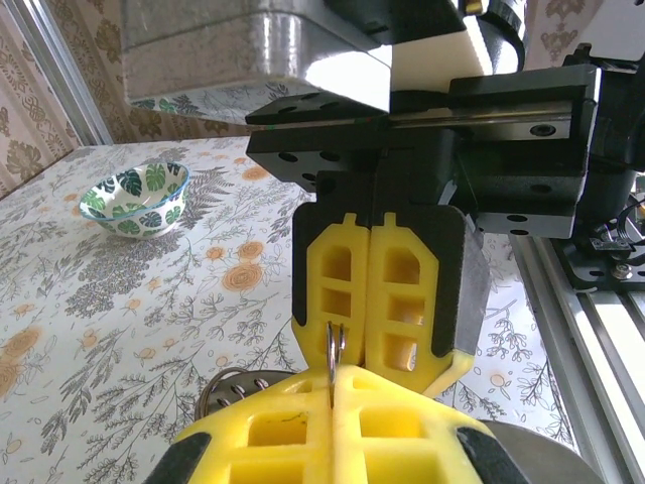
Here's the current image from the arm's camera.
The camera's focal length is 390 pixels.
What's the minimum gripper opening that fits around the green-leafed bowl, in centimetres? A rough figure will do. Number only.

12

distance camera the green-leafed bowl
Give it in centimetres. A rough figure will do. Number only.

49

